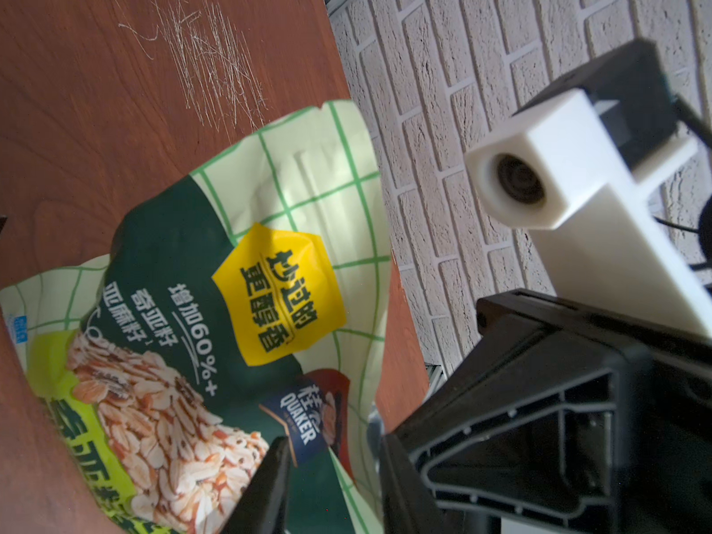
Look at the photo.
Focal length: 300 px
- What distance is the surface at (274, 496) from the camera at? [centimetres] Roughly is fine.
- 6 centimetres
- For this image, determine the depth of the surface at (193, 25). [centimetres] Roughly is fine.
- 29 centimetres
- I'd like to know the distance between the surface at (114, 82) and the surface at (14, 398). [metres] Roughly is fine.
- 0.21 metres
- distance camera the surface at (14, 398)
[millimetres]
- 147 millimetres
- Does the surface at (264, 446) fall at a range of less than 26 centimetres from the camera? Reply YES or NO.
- YES
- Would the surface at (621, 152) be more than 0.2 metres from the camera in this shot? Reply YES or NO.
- NO
